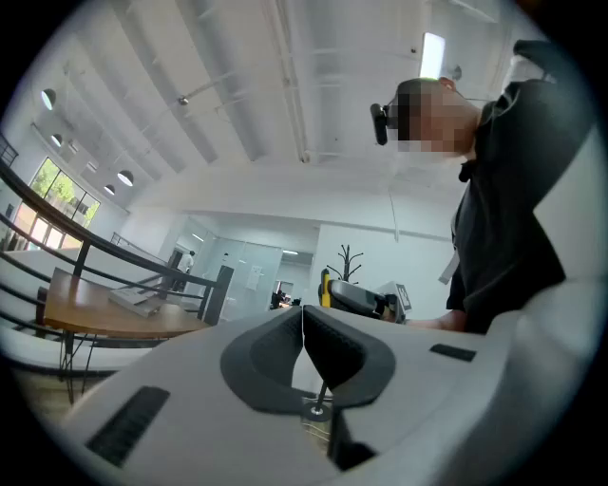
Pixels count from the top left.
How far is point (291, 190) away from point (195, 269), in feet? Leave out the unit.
13.8
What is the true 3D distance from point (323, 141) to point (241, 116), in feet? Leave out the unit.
5.7
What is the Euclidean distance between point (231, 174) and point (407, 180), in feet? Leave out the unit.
12.5
